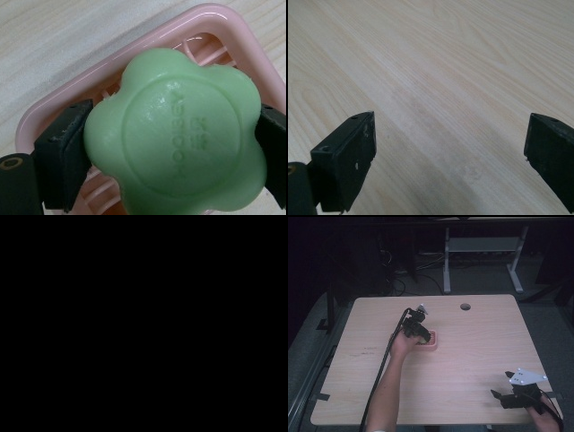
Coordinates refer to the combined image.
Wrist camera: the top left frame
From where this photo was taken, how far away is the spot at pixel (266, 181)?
It's 0.080 metres away.
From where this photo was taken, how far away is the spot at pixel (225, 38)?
It's 0.114 metres away.
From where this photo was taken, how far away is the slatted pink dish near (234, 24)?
It's 0.108 metres away.
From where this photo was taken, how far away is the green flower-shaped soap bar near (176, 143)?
It's 0.071 metres away.
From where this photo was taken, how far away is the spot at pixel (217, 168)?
It's 0.073 metres away.
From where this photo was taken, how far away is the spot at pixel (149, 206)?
It's 0.074 metres away.
